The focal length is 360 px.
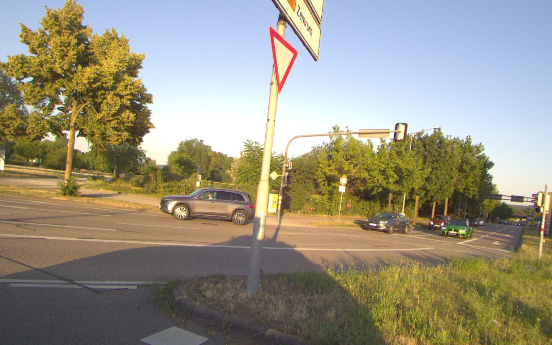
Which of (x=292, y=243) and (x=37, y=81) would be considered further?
(x=37, y=81)

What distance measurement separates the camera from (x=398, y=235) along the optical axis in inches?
955

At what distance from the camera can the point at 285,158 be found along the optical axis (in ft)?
108

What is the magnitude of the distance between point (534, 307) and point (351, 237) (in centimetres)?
1279

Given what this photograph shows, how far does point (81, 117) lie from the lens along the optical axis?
65.8ft

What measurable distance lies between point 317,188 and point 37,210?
98.5 ft

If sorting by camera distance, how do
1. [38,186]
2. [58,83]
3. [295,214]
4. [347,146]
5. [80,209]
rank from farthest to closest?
[347,146]
[295,214]
[38,186]
[58,83]
[80,209]

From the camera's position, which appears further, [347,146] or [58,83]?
[347,146]

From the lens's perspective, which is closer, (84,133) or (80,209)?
(80,209)

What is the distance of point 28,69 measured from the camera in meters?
18.9

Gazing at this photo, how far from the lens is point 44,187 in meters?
24.4

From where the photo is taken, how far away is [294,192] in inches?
1301

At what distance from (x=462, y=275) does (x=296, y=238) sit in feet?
24.0

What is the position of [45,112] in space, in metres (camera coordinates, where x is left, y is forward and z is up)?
(12.83, 20.07, 3.21)

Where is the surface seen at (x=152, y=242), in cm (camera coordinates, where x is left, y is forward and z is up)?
(320, 909, -175)

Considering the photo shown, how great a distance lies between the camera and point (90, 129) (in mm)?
19408

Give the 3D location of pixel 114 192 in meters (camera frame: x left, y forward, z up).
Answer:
(12.10, 26.68, -1.47)

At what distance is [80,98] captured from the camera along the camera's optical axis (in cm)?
2139

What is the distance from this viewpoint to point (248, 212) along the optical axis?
17.7 metres

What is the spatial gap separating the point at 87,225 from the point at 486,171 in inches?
2355

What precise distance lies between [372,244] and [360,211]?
25.9m

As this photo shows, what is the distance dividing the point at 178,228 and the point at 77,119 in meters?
11.2

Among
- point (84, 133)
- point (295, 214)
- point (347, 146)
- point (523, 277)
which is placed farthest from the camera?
point (347, 146)
